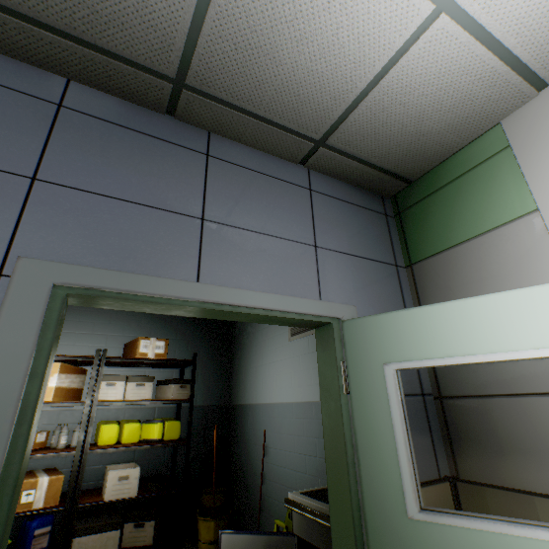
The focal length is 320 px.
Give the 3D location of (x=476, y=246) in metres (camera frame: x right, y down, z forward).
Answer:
(1.38, -0.20, 2.14)

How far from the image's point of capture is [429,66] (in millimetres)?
1707

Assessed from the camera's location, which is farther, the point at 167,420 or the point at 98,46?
the point at 167,420

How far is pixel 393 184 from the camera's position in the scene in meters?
2.68

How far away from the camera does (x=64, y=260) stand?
4.70 feet

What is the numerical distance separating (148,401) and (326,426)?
292 cm

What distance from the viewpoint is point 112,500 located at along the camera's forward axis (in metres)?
3.61

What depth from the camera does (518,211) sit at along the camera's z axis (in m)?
1.94

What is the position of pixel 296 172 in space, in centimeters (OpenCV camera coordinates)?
(17, -79, 239)

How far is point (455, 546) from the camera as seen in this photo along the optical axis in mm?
1385

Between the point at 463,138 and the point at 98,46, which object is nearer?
the point at 98,46

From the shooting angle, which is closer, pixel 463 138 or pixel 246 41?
pixel 246 41

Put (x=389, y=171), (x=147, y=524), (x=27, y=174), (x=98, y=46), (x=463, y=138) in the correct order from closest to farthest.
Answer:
(x=27, y=174) → (x=98, y=46) → (x=463, y=138) → (x=389, y=171) → (x=147, y=524)

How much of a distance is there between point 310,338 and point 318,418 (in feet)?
2.64

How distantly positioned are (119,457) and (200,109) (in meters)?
4.53

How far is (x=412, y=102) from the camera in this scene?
75.6 inches

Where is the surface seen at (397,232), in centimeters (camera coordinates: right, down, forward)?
(109, -38, 276)

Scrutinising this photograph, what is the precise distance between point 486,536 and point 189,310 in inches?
63.9

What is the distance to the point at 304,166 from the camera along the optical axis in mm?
2447

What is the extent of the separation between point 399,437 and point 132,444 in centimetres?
344

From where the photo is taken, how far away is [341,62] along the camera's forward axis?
168 centimetres

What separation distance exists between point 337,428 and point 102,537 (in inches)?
128

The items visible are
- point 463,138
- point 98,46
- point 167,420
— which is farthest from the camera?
point 167,420
